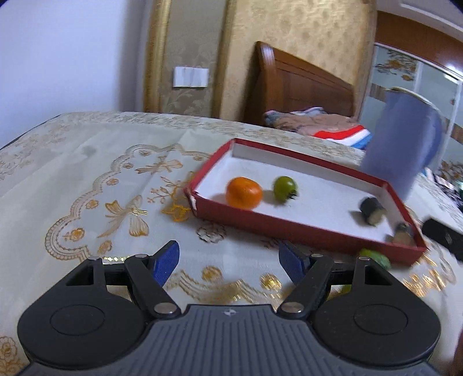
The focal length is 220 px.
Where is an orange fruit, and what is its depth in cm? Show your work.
Location: (243, 193)
Endpoints: (226, 188), (261, 199)
Size in the image = sqrt((261 - 226)**2 + (199 - 188)**2) = 37 px
Physical size ~ 4.3 cm
Distance from the camera = focal length * physical size / size in the image = 220 * 4.3 / 37 = 25.6 cm
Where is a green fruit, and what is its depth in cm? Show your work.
Location: (285, 187)
Endpoints: (273, 193), (295, 183)
Size in the image = sqrt((295 - 273)**2 + (193 - 183)**2) = 24 px
Physical size ~ 3.3 cm
Distance from the camera = focal length * physical size / size in the image = 220 * 3.3 / 24 = 30.2 cm
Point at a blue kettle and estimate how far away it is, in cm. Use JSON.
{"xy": [407, 137], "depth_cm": 32.1}
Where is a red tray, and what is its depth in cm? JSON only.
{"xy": [323, 218], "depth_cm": 27.4}
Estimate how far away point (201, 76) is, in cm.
87.8
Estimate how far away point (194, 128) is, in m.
0.502
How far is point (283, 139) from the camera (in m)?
0.537
